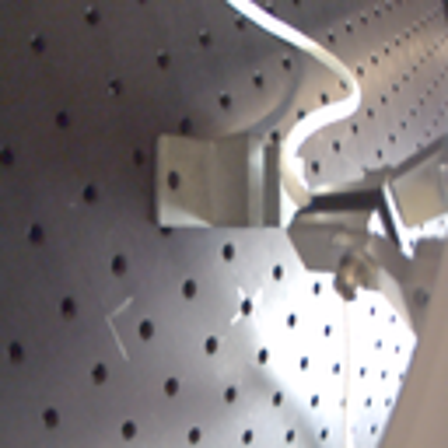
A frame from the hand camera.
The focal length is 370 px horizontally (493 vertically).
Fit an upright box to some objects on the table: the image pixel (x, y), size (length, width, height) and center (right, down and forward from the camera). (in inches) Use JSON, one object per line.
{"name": "metal bracket", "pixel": [201, 183], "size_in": [1.9, 1.2, 1.1], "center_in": [0.0, -0.5, 6.2]}

